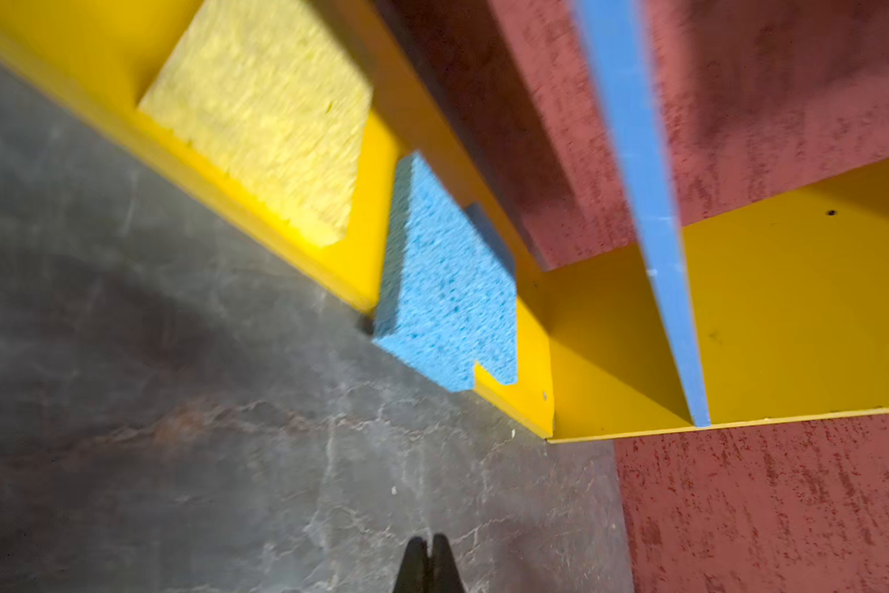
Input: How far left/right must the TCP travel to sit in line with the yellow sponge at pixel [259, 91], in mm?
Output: 63 mm left.
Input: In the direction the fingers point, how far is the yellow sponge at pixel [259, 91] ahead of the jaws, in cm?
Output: 10.3 cm.
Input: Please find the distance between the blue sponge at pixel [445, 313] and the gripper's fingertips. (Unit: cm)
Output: 14.6 cm.
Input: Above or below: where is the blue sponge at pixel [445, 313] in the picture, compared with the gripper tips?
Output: Above.
